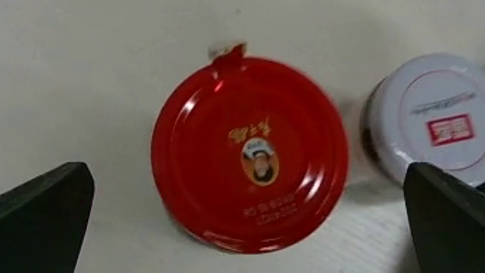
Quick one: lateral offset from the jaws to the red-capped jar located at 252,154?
0.1 cm to the right
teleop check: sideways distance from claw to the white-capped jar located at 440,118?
8.0 cm to the right
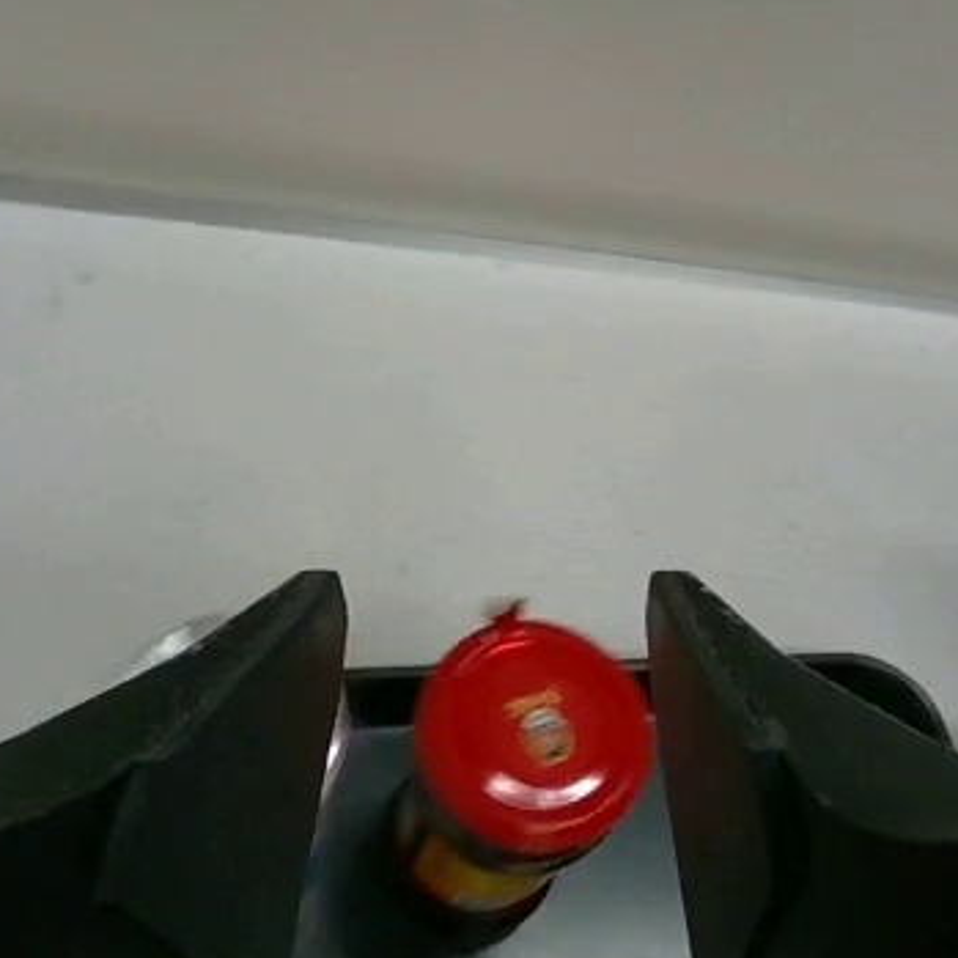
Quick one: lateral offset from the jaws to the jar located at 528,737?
0.5 cm to the right
